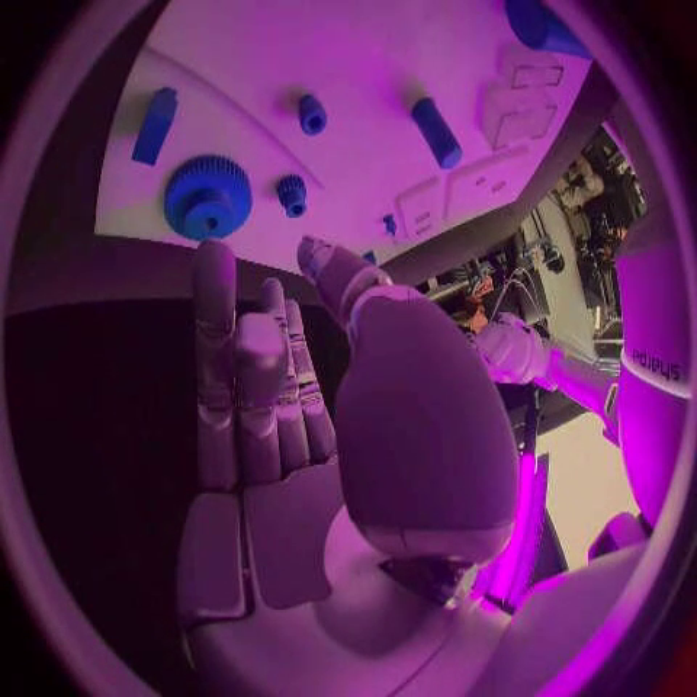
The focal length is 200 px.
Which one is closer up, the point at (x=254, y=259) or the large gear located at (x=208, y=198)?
large gear located at (x=208, y=198)
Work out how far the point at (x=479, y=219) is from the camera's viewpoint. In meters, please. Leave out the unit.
0.287
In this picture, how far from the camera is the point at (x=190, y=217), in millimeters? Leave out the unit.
89
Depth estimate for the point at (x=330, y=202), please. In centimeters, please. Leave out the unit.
16.7
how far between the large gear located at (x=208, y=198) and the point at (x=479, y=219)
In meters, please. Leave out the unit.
0.412
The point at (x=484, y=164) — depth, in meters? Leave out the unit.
0.147
